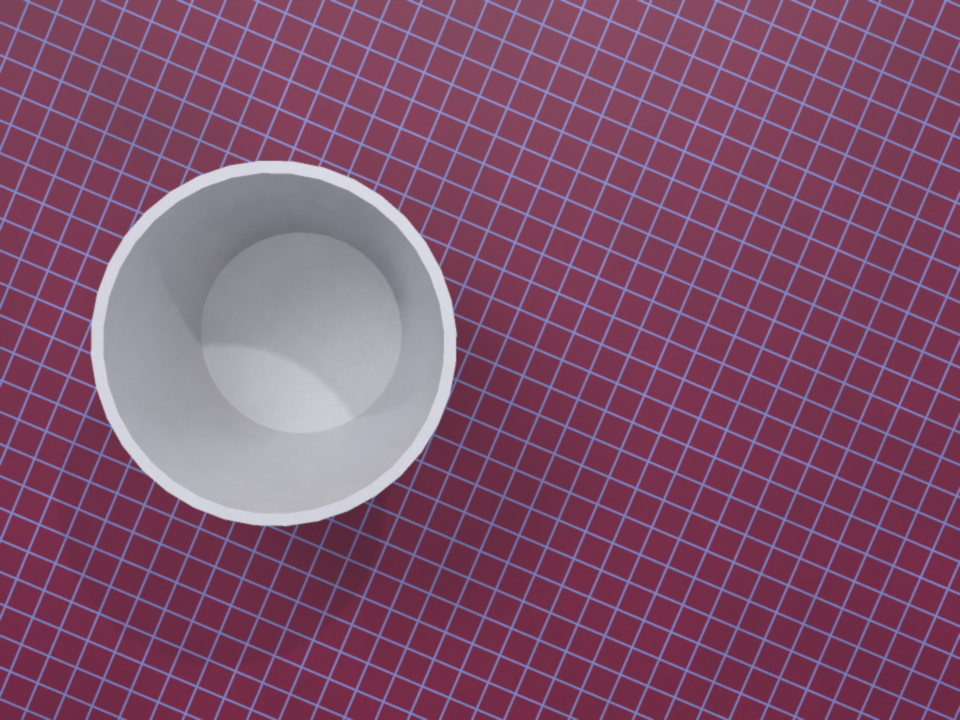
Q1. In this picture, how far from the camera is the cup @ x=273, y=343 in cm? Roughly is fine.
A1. 56

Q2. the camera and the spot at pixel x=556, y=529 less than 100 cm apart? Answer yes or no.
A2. yes

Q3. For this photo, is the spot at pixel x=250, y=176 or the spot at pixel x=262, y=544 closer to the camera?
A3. spot at pixel x=250, y=176

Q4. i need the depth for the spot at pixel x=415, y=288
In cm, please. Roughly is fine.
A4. 52

